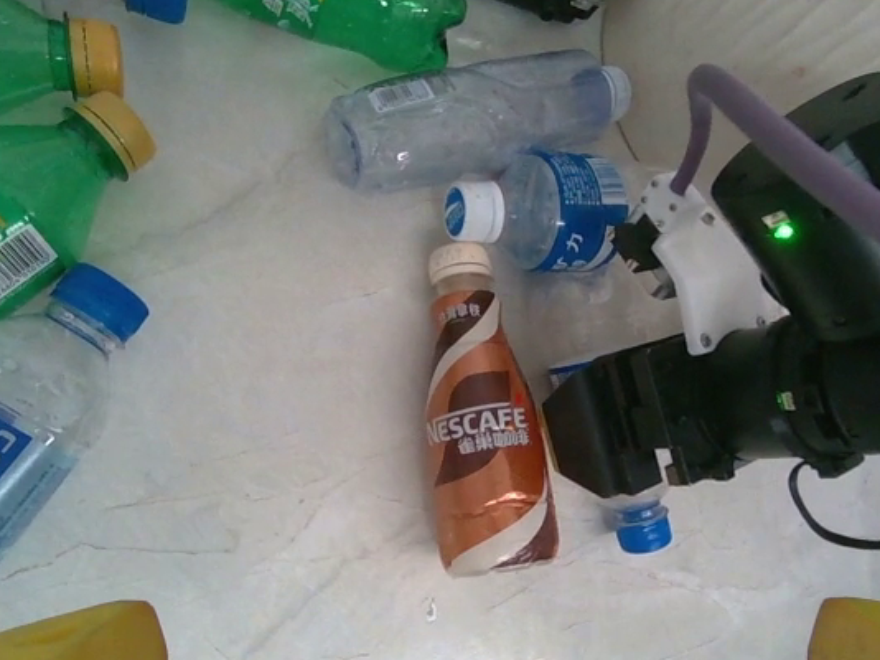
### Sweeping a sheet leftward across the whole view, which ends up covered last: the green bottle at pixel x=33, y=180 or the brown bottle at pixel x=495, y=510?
the green bottle

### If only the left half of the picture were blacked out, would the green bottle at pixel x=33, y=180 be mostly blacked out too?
yes

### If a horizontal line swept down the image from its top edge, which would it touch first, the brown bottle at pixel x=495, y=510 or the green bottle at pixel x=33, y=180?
the green bottle

